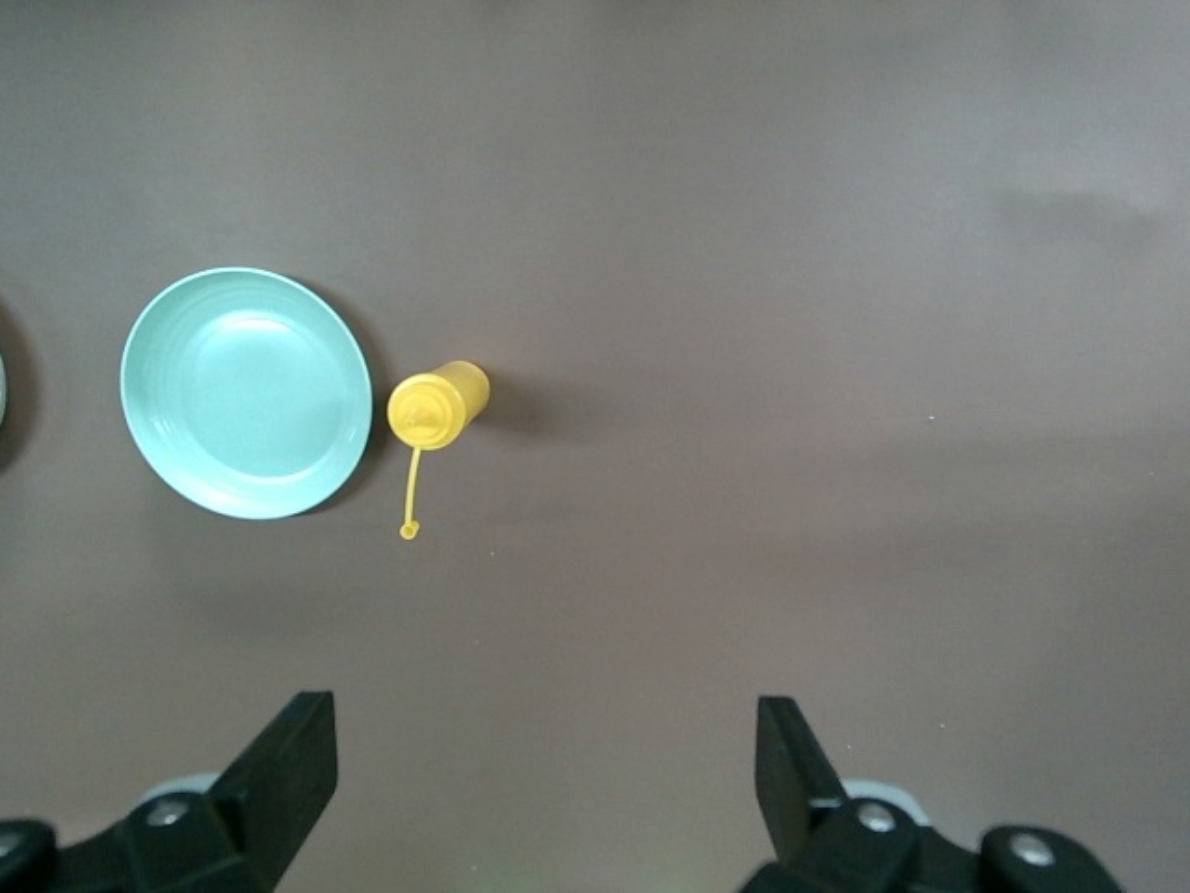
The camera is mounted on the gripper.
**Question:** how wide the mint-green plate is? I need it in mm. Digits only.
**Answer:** 197

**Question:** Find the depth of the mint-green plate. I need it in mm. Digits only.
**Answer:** 583

